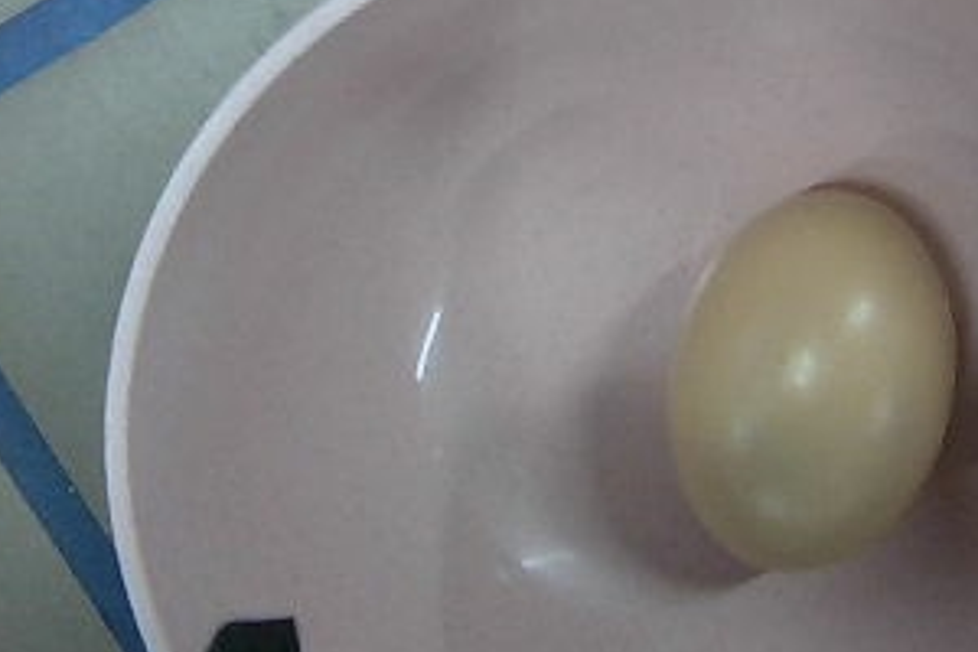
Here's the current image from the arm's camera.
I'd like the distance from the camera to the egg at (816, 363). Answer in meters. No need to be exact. 0.22 meters
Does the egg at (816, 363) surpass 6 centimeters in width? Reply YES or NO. NO
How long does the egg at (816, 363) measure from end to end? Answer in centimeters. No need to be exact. 6 centimeters
